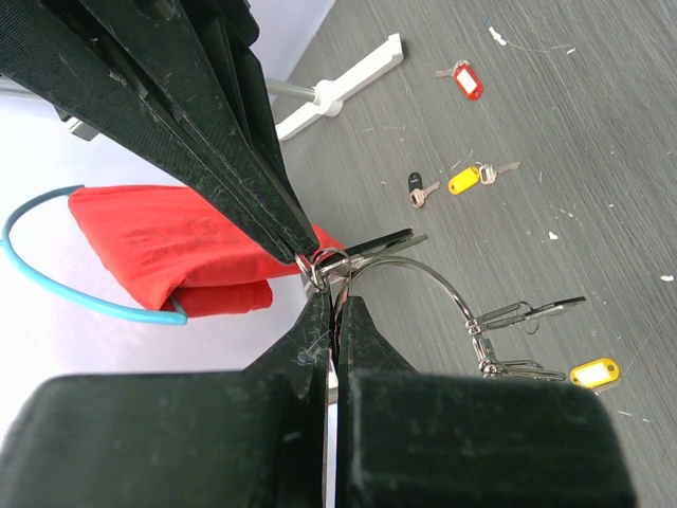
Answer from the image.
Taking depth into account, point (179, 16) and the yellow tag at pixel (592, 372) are 46.7 cm apart.
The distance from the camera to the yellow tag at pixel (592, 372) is 41.4 cm.
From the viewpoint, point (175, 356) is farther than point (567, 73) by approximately 29.5 cm.
